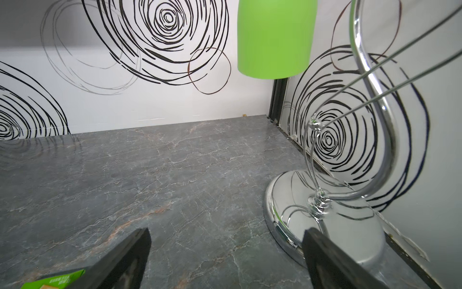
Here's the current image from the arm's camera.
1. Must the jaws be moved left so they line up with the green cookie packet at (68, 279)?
Yes.
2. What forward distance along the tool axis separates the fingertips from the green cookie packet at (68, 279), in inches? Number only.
1.0
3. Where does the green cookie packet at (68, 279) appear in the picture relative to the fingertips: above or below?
Below.
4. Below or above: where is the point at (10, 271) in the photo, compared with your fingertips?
Below.
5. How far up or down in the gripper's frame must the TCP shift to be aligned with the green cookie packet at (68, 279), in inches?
down 4.0
